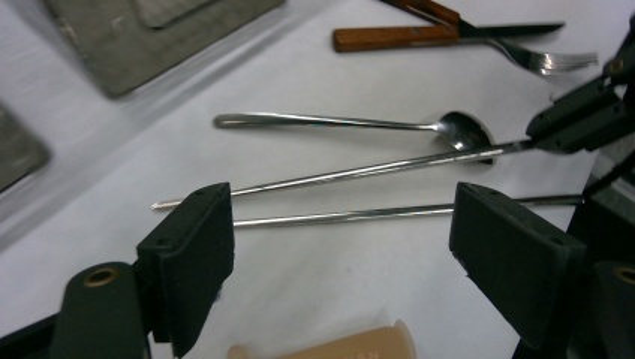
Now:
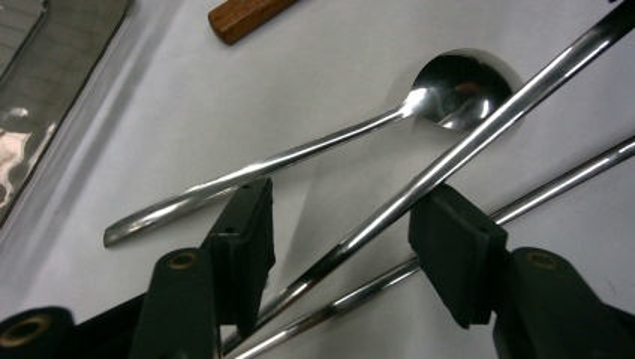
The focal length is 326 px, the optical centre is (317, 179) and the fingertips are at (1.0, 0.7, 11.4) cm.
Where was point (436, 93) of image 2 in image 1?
[454, 127]
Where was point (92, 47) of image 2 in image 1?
[246, 10]
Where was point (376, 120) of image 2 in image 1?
[415, 125]
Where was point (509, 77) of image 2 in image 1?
[492, 140]
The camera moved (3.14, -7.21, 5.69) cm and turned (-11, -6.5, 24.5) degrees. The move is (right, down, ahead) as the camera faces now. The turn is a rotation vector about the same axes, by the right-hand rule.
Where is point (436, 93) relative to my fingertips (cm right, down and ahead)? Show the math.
In image 1: (454, 127)
Lens distortion: small
Corrected for the turn = (454, 127) rotated by (11, 6.5, -24.5) degrees = (457, -12)
Parallax in y = -12 - 93 = -105 px
Pixels from centre = -12 - 179 = -191 px
Depth = (focal length * move down - pixels from centre * move ahead) / parallax = (326 * (-7.21) - (-191) * 5.69) / (-105) = (-2350.46 - (-1086.79)) / (-105) = -1263.67 / (-105) = 12.0 cm
Right of the camera = (x - centre x) * depth / focal length = (436 - 317) * 12.0 / 326 = 4.4 cm
Down from the camera = (y - centre y) * depth / focal length = (93 - 179) * 12.0 / 326 = -3.2 cm
From the fingertips = (right, down, depth) - fingertips = (4.4, -3.2, 12.0) - (1.0, 0.7, 11.4) = (3.4, -3.9, 0.6) cm
Between the fingers? no
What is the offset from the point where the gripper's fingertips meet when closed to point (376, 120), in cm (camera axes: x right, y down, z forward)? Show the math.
In image 1: (415, 125)
Lens distortion: small
Corrected for the turn = (415, 125) rotated by (11, 6.5, -24.5) degrees = (415, 7)
Parallax in y = 7 - 120 = -113 px
Pixels from centre = 7 - 179 = -172 px
Depth = (focal length * move down - pixels from centre * move ahead) / parallax = (326 * (-7.21) - (-172) * 5.69) / (-113) = (-2350.46 - (-978.68)) / (-113) = -1371.78 / (-113) = 12.1 cm
Right of the camera = (x - centre x) * depth / focal length = (376 - 317) * 12.1 / 326 = 2.2 cm
Down from the camera = (y - centre y) * depth / focal length = (120 - 179) * 12.1 / 326 = -2.2 cm
From the fingertips = (right, down, depth) - fingertips = (2.2, -2.2, 12.1) - (1.0, 0.7, 11.4) = (1.2, -2.9, 0.7) cm
Between the fingers? no
